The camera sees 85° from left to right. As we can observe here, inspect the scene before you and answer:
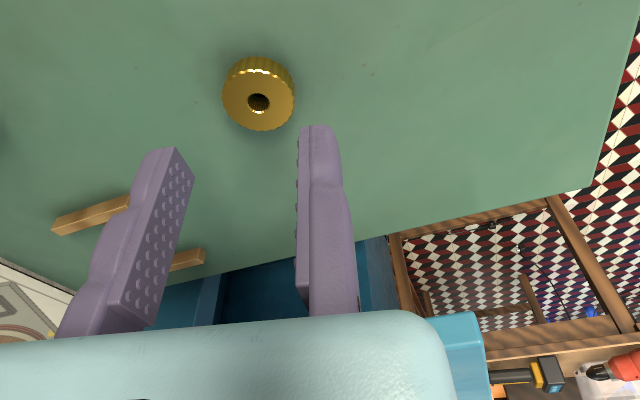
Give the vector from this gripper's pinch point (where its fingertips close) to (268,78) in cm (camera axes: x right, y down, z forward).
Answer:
(-1.4, -2.9, 1.9)

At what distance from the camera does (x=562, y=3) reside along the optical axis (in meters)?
0.13

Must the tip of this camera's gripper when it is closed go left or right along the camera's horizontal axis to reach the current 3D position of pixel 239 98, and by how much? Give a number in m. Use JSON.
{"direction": "left", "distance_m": 0.027}

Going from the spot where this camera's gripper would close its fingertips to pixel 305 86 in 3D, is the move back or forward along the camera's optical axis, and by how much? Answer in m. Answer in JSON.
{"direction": "forward", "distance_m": 0.034}

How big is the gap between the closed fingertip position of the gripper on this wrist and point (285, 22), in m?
0.05

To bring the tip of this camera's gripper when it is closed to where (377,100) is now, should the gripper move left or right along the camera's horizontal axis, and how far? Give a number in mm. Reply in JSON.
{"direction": "right", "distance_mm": 32}

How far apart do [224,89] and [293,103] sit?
0.092ft

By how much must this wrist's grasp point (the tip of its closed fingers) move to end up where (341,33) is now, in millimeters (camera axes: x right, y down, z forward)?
(15, -46, 17)

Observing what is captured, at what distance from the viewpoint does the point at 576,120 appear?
16.9 cm

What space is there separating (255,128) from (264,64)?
2.9 cm

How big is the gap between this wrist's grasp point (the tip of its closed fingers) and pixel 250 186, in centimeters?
9.0

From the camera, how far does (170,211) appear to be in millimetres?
108

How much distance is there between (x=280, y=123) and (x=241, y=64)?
2.9 centimetres

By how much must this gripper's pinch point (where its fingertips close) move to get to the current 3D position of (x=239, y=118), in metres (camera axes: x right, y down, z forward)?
(-0.028, -0.017, 0.033)

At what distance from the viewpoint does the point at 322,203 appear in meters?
0.09

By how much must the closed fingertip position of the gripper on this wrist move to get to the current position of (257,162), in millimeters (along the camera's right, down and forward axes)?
(-27, -2, 69)

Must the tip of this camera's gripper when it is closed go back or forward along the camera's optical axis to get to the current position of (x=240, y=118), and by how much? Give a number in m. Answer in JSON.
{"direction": "forward", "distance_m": 0.033}

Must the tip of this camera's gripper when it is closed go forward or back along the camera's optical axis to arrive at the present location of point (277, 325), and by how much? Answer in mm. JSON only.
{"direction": "back", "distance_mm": 58}

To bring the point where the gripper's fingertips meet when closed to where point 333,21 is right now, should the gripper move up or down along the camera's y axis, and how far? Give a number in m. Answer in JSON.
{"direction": "up", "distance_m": 0.049}

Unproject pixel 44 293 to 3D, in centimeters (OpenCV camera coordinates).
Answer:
(-21.7, 7.4, 27.6)
